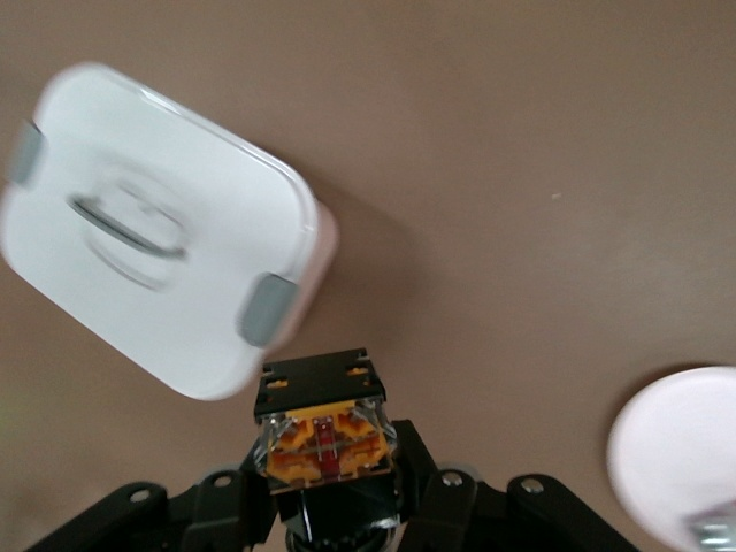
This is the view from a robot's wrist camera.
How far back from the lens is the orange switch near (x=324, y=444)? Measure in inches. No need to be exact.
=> 4 inches
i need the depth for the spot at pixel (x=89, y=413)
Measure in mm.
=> 631 millimetres
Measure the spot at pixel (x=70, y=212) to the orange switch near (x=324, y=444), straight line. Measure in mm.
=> 457 millimetres
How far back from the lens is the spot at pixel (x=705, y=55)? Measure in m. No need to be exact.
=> 0.43 metres
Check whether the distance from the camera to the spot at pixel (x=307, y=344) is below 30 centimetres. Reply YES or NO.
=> NO
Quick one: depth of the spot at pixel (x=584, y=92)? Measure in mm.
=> 457 millimetres
